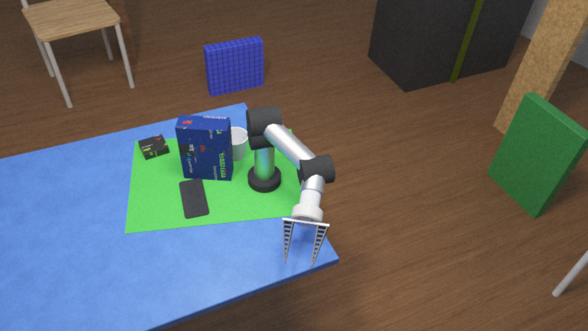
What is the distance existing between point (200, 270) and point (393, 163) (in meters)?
1.506

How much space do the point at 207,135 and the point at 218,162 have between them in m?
0.110

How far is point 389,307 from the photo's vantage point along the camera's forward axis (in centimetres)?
187.7

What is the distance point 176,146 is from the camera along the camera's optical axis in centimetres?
157.4

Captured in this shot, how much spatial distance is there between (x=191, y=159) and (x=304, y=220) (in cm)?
43.3

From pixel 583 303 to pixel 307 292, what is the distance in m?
1.164

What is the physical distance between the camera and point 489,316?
1865mm

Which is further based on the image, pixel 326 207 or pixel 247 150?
pixel 326 207

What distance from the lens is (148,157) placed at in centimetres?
151.5

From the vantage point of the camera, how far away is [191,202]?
1.387 metres

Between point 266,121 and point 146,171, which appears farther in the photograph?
point 146,171

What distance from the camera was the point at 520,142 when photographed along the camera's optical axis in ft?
7.191

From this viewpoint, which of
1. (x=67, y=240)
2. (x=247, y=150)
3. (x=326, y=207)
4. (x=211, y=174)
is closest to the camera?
(x=67, y=240)

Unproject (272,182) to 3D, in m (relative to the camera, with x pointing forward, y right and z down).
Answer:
(1.423, -0.066, 0.054)

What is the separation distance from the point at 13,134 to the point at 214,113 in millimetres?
1486

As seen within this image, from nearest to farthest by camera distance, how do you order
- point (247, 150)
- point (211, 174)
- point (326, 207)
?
point (211, 174) < point (247, 150) < point (326, 207)

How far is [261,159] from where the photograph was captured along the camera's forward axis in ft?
4.473

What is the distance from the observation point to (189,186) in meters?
1.434

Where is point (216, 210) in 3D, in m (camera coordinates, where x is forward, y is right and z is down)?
(1.380, -0.233, 0.136)

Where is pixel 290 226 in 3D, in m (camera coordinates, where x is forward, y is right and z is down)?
(1.192, -0.009, 0.158)

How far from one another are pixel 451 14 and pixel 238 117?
5.359 feet

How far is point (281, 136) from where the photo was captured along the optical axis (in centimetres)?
126.4

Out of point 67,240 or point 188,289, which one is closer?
point 188,289
